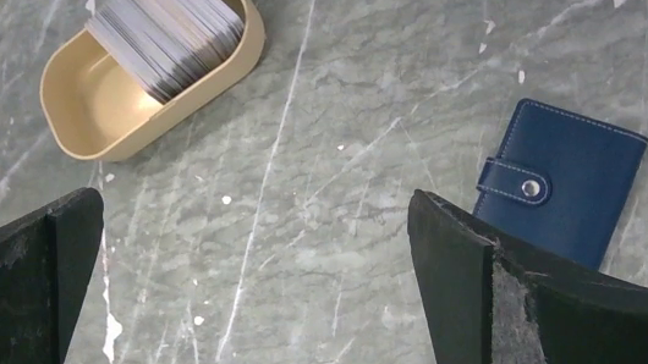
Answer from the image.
Is the TCP nearer the card holder seen at (x=556, y=176) or the tan tray seen at (x=103, y=115)?
card holder
